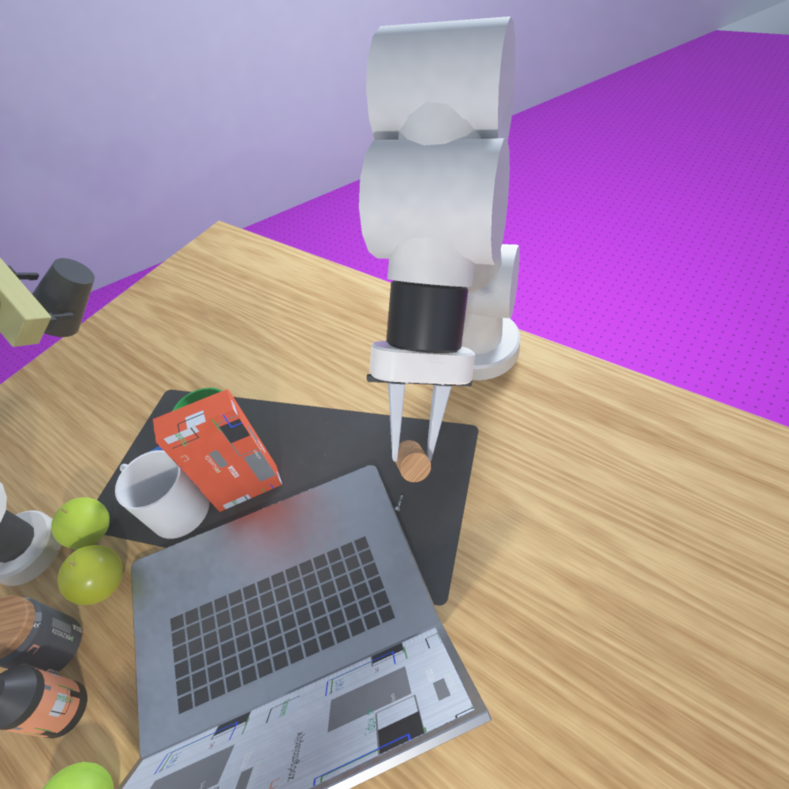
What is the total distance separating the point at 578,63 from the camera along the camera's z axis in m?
3.227

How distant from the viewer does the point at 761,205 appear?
2.384 m

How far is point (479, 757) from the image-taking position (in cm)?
53.8

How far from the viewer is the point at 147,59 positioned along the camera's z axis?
2.222m

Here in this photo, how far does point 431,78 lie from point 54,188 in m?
2.582

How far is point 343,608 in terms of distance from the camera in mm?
639

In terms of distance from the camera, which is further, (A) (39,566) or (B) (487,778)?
(A) (39,566)

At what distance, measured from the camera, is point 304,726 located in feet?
1.606

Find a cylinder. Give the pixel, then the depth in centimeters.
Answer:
(413, 461), 50.6 centimeters

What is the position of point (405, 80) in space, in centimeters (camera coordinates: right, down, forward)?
(0.9, -25.5, 42.8)

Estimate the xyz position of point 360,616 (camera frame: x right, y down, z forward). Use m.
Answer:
(-0.041, 0.265, 0.630)

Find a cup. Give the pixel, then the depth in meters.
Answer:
[65,293], 0.860 meters

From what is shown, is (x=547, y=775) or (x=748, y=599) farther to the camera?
(x=748, y=599)

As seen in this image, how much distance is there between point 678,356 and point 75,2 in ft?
8.624

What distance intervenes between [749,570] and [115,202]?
2823mm

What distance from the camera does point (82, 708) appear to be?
61.9cm

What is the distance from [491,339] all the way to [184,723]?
0.631 meters

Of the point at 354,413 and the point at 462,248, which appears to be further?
the point at 354,413

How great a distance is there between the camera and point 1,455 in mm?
893
